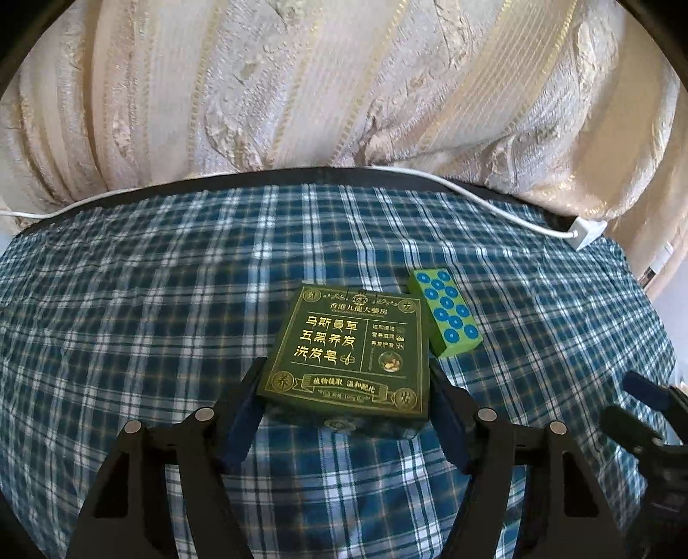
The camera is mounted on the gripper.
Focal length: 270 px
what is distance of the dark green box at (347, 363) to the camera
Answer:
About 0.101 metres
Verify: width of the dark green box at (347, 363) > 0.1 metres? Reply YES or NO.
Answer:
NO
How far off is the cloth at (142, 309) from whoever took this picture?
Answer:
About 0.142 metres
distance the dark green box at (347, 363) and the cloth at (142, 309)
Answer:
About 0.146 metres
